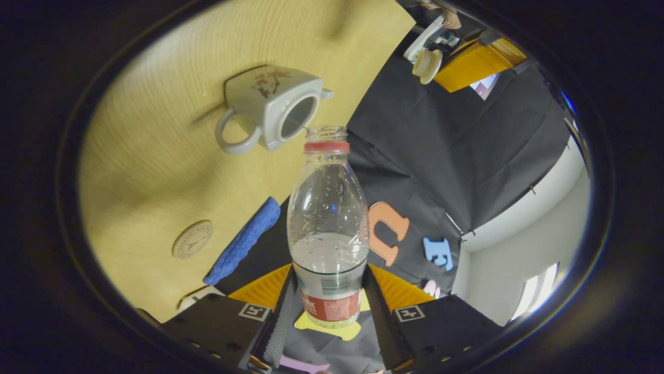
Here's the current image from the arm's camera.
[request] Say the depth of the coaster. Roughly is fine. Write numbers in words.
[reply] Nine inches.
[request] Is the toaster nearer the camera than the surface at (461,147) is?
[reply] Not in view.
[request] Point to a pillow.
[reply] Not in frame.
[request] Estimate how far from the lens the surface at (270,136) is. Roughly is fine. Write numbers in words.
[reply] Five inches.
